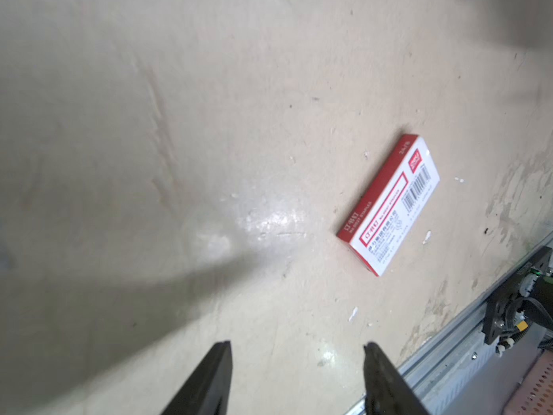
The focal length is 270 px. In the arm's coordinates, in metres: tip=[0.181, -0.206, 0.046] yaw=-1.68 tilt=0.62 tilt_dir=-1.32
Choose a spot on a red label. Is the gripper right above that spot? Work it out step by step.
Red label: at (414, 161)
Where the gripper would land: (249, 306)
Offset right in the image ~ 0.096 m
Offset up in the image ~ 0.057 m
Image right, in the arm's axes = (cos(yaw), sin(yaw)) = (cos(-1.68), sin(-1.68)) = (-0.109, -0.994)
Image up, in the arm's axes = (-sin(yaw), cos(yaw)) = (0.994, -0.109)
Move = offset right * image right + offset up * image up = 0.096 * (-0.109, -0.994) + 0.057 * (0.994, -0.109) = (0.046, -0.102) m
Goal = tip + move = (0.181, -0.206) + (0.046, -0.102) = (0.227, -0.308) m
Length of the move = sqrt(0.046**2 + (-0.102)**2) = 0.112 m
Lined up (within 0.02 m)? 0.112 >= 0.02, so no
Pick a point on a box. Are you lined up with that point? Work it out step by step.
Box: at (375, 229)
Where the gripper would land: (249, 306)
Offset right in the image ~ 0.069 m
Offset up in the image ~ 0.025 m
Image right, in the arm's axes = (cos(yaw), sin(yaw)) = (cos(-1.68), sin(-1.68)) = (-0.109, -0.994)
Image up, in the arm's axes = (-sin(yaw), cos(yaw)) = (0.994, -0.109)
Move = offset right * image right + offset up * image up = 0.069 * (-0.109, -0.994) + 0.025 * (0.994, -0.109) = (0.017, -0.071) m
Goal = tip + move = (0.181, -0.206) + (0.017, -0.071) = (0.198, -0.277) m
Length of the move = sqrt(0.017**2 + (-0.071)**2) = 0.073 m
Lined up (within 0.02 m)? 0.073 >= 0.02, so no
